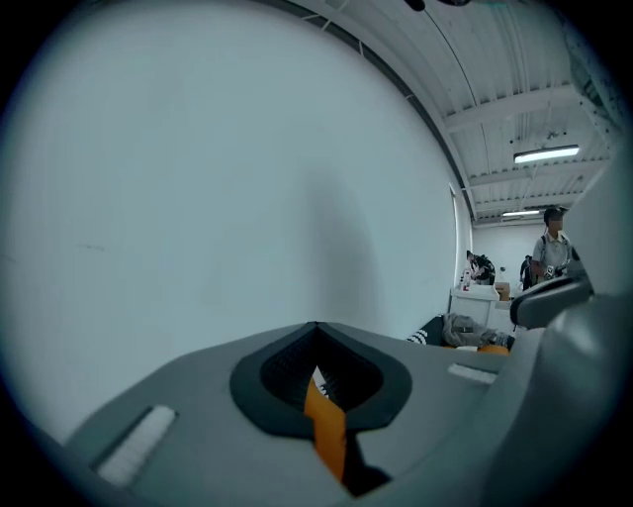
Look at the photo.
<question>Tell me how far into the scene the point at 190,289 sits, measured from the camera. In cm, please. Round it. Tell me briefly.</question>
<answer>The point at 190,289 appears at a camera distance of 22 centimeters.</answer>
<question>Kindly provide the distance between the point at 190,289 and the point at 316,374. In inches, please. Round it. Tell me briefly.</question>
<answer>Between the point at 190,289 and the point at 316,374, the distance is 15 inches.</answer>
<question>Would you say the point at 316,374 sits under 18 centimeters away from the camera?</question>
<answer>No</answer>
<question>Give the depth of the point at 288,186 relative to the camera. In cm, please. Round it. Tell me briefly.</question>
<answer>The camera sees the point at 288,186 at a depth of 34 centimeters.</answer>
